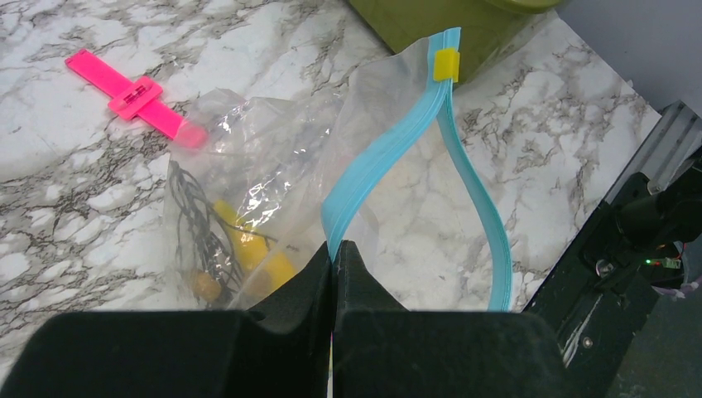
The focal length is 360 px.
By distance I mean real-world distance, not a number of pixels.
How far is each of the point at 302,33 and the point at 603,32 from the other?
1.767 feet

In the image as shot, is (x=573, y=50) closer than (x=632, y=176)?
No

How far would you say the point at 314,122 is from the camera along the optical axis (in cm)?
40.2

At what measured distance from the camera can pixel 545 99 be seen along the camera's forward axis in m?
0.536

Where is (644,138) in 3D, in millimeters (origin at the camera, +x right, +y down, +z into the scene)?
(464, -105, 568)

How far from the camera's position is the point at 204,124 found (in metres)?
0.360

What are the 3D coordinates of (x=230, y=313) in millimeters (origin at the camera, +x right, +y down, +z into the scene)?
(-12, 10, 34)

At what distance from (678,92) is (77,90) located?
87.4 cm

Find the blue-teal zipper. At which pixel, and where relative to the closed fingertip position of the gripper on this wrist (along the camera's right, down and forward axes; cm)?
(388, 148), offset (2.0, -3.9, -1.5)

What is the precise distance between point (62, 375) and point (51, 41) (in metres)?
0.479

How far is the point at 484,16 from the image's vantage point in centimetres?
34.8

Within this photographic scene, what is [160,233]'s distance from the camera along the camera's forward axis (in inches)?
13.07

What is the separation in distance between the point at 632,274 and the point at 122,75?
2.110 ft

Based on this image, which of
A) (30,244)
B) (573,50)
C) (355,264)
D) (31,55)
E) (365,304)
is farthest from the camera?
(573,50)

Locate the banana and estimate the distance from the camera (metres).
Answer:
(247,249), 0.319 metres

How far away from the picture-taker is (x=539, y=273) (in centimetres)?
42.7

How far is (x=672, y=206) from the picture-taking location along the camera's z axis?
39.4cm

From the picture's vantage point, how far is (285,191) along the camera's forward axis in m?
0.356

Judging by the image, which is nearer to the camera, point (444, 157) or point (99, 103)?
point (99, 103)
